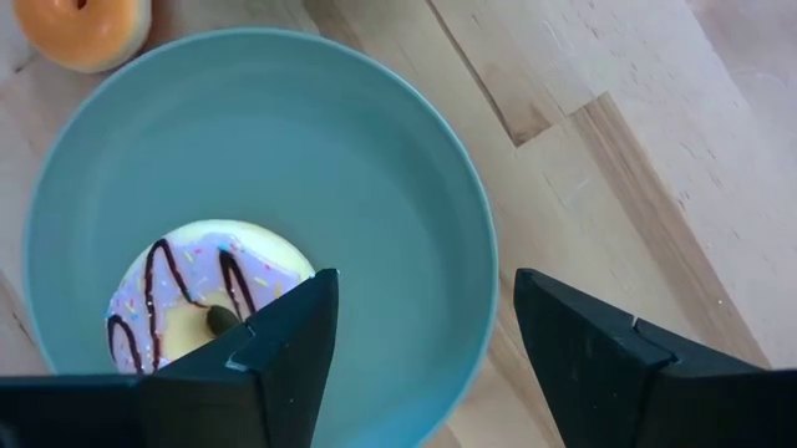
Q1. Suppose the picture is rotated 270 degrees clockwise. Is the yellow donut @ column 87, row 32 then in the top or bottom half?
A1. Bottom.

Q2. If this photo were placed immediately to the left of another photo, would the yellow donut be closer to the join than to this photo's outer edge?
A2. No.

